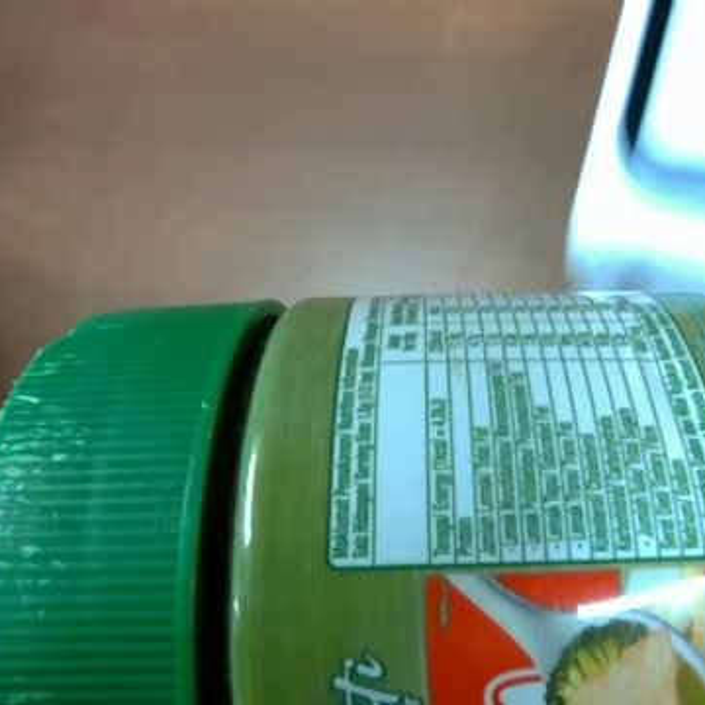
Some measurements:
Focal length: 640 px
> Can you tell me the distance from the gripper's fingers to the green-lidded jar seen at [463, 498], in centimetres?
3.7 cm
